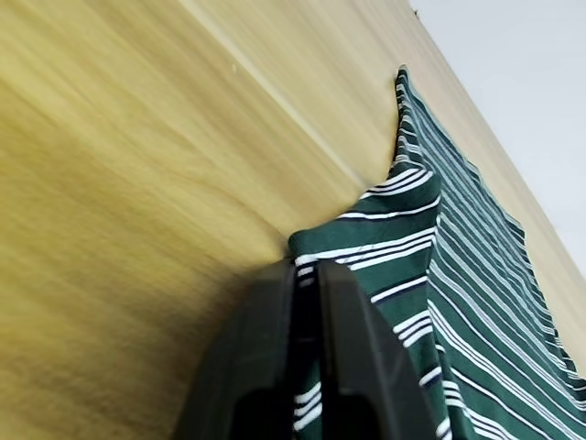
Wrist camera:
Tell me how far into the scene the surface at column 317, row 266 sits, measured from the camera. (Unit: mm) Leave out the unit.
88
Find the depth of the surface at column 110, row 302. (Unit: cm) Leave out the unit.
6.5
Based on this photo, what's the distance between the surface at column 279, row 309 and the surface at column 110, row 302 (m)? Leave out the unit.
0.040
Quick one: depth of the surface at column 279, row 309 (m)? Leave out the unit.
0.068
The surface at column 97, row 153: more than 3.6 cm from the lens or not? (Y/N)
Y
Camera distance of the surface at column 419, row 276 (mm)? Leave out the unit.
137
